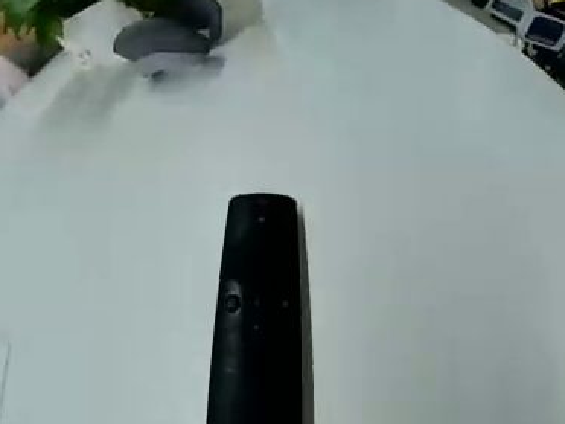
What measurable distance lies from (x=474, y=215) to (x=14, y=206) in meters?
0.419

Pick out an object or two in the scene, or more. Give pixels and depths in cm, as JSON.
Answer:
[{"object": "broad white table", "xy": [485, 270], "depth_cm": 15.3}, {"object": "black remote", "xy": [256, 331], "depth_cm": 12.0}]

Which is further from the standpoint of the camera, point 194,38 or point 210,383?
point 194,38

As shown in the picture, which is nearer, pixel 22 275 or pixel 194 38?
pixel 22 275

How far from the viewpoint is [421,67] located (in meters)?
0.297

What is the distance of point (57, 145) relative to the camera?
12.60 inches

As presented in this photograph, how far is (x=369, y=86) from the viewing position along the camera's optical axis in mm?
276

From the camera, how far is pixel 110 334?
15.7 cm

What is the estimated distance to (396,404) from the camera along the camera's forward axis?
0.387ft

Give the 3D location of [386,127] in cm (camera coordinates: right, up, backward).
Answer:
(7.9, 6.8, -23.5)

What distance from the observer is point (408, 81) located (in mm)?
279

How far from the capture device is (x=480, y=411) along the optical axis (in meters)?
0.108

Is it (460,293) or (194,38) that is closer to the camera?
(460,293)

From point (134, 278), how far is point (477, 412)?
20.4cm

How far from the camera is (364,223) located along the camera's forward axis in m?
0.181

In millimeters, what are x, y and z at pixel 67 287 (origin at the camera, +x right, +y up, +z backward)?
(-149, -46, -183)

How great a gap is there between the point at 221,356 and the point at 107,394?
83mm

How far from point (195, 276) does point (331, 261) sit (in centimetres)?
7.6
